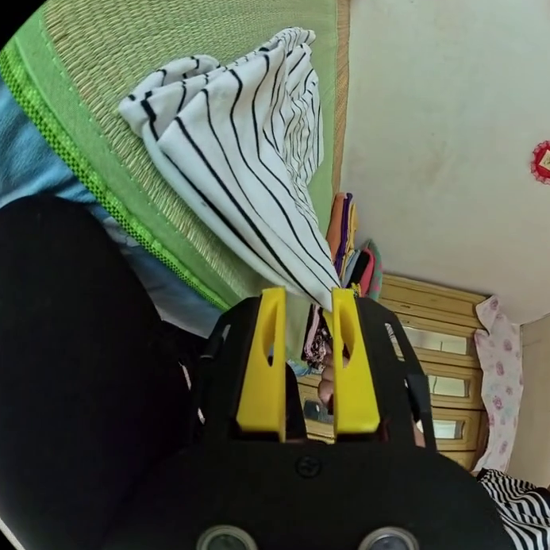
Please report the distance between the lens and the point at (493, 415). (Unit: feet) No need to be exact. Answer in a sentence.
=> The scene depth at the point at (493, 415) is 5 ft.
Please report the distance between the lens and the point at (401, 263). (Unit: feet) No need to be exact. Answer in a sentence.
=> The scene depth at the point at (401, 263) is 8 ft.
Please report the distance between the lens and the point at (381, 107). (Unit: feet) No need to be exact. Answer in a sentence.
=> The scene depth at the point at (381, 107) is 4 ft.
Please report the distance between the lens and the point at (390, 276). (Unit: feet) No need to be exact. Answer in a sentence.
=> The scene depth at the point at (390, 276) is 9 ft.
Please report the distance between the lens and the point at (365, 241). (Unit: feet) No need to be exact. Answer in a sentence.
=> The scene depth at the point at (365, 241) is 8 ft.
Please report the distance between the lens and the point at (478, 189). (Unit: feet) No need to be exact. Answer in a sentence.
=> The scene depth at the point at (478, 189) is 4 ft.
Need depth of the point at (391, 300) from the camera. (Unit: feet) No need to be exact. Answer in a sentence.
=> The camera sees the point at (391, 300) at a depth of 8 ft.
